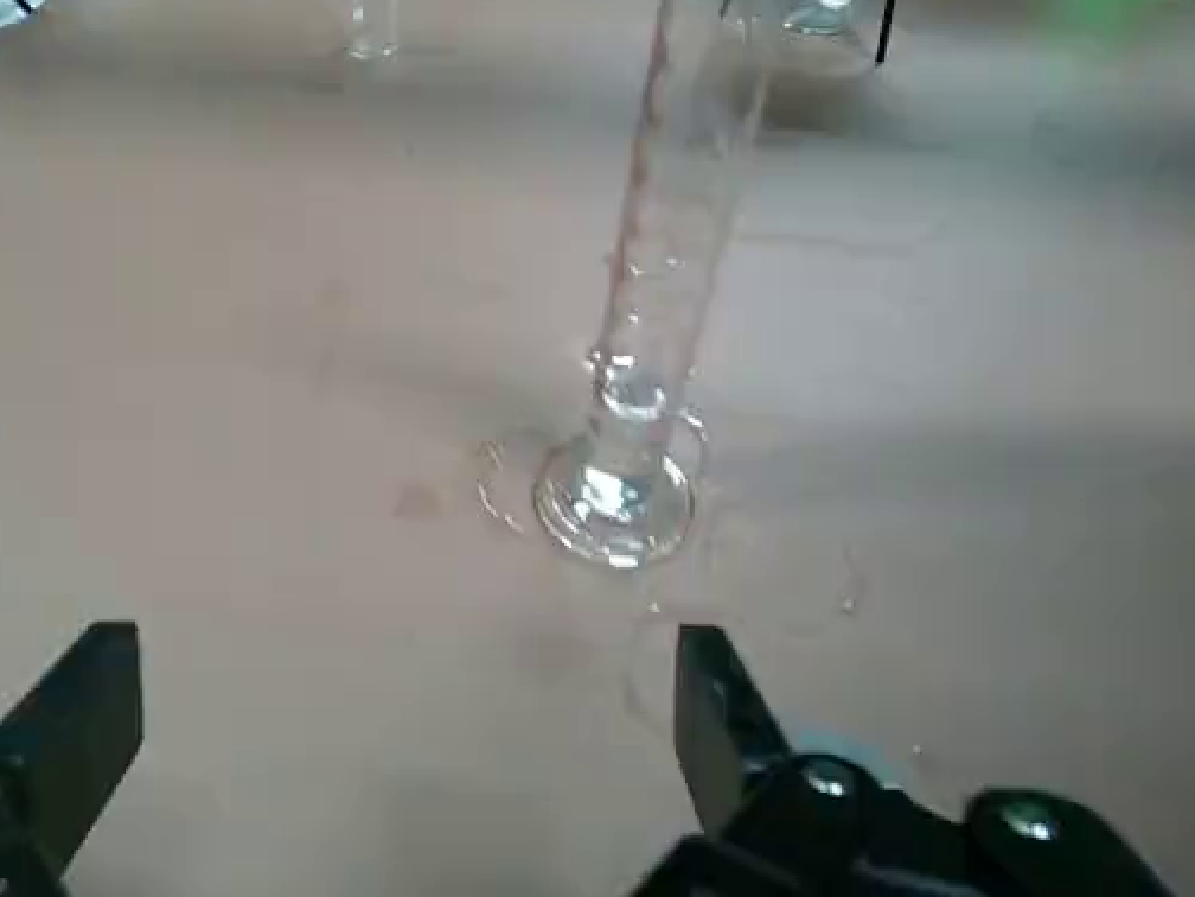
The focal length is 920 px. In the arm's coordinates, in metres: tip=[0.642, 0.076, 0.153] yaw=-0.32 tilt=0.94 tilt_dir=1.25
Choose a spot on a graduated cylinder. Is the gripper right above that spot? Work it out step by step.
Graduated cylinder: at (636, 402)
Spot straight below the gripper: (434, 887)
Error right in the picture ≈ 0.062 m
Error up in the picture ≈ 0.124 m
Picture right, in the arm's axes = (cos(yaw), sin(yaw)) = (cos(-0.32), sin(-0.32)) = (0.949, -0.315)
Picture up, in the arm's axes = (-sin(yaw), cos(yaw)) = (0.315, 0.949)
Move = error right * picture right + error up * picture up = 0.062 * (0.949, -0.315) + 0.124 * (0.315, 0.949) = (0.098, 0.098) m
Target = tip + move = (0.642, 0.076) + (0.098, 0.098) = (0.740, 0.174) m
Length of the move = sqrt(0.098^2 + 0.098^2) = 0.139 m
Lined up (within 0.02 m)? 0.139 >= 0.02, so no
